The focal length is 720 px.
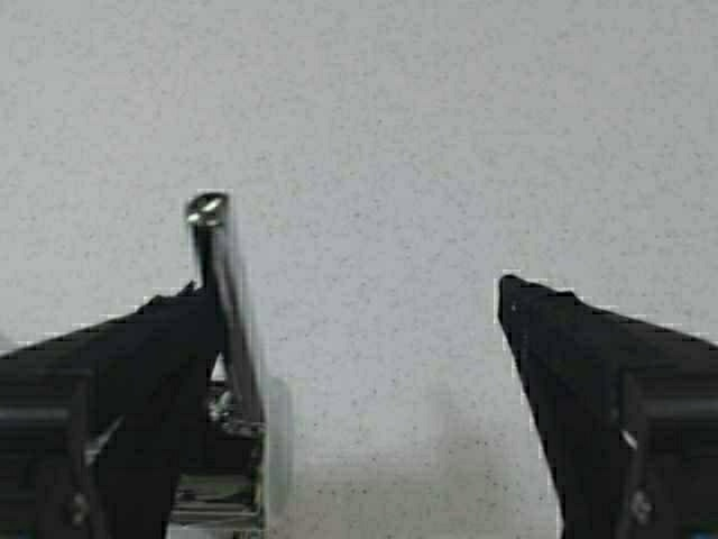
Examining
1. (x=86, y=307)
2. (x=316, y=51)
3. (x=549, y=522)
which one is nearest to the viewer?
(x=549, y=522)

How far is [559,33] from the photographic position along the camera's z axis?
1.636 ft

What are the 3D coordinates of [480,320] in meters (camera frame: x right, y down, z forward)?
(0.050, 0.038, 0.401)

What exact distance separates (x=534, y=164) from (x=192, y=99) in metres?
0.233

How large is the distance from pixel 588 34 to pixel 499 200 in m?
0.151

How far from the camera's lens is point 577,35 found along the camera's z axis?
497 mm

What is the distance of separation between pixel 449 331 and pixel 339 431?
0.264ft

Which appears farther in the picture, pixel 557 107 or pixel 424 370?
pixel 557 107

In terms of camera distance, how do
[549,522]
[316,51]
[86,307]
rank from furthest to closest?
[316,51] → [86,307] → [549,522]

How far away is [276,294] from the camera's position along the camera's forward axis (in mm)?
417

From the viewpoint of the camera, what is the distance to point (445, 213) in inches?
17.12

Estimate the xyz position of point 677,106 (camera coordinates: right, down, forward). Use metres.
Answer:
(0.185, -0.095, 0.463)

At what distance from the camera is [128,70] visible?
0.504 m

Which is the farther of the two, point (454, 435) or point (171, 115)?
point (171, 115)

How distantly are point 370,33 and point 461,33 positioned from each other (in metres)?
0.064

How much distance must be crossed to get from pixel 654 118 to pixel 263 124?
254 mm

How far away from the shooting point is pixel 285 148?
466mm

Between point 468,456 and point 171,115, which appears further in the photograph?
point 171,115

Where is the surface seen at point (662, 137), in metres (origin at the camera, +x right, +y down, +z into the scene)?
(0.171, -0.072, 0.452)

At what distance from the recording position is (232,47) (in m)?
0.508

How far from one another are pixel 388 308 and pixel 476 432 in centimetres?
8.5

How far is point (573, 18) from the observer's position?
50.4 cm

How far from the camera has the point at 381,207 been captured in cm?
44.0
